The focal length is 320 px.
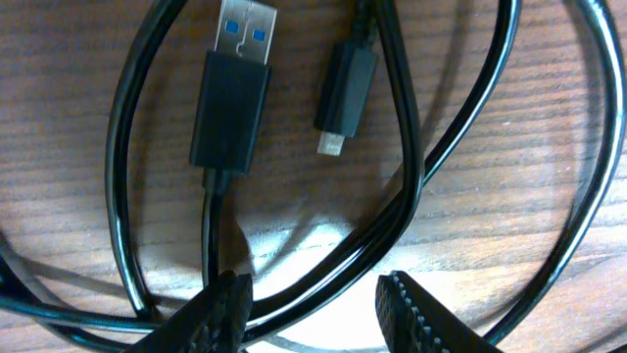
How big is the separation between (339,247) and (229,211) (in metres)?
0.036

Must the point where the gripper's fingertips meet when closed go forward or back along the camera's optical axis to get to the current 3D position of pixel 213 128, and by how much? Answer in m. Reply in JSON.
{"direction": "back", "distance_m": 0.018}

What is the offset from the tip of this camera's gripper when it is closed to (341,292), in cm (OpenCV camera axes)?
(0.9, 0.4, 0.9)

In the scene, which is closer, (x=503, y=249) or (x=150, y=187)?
(x=150, y=187)

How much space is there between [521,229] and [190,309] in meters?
0.105

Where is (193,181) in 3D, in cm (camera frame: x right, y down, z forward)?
(-3.4, 0.1, 8.9)

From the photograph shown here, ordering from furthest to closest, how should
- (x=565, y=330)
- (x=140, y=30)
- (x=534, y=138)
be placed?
1. (x=565, y=330)
2. (x=534, y=138)
3. (x=140, y=30)

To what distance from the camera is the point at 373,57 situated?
7.7 cm

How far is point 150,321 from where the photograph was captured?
0.101 m

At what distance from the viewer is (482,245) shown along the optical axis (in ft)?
0.355

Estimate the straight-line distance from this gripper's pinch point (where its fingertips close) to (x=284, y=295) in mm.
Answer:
14

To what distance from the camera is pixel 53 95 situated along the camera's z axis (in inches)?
3.01

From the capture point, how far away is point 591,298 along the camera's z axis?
12.4 cm

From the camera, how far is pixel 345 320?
0.114 metres

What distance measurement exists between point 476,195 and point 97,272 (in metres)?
0.120

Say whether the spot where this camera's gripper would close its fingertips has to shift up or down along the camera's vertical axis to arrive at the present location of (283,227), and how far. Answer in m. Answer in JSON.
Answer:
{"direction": "up", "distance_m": 0.018}

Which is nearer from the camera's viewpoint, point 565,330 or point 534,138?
point 534,138

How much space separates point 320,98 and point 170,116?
39mm

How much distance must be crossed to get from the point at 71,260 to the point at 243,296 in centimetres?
5.2

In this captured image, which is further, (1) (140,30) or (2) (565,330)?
(2) (565,330)

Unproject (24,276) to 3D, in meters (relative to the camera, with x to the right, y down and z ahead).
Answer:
(-0.087, 0.029, 0.093)

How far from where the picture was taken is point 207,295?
76mm

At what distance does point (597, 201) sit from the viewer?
0.104m

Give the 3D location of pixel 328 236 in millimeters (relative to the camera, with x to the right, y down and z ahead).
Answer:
(4, 19, 100)

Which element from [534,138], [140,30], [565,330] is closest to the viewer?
[140,30]

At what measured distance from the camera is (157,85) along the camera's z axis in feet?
0.257

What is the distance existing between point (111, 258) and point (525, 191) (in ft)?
0.429
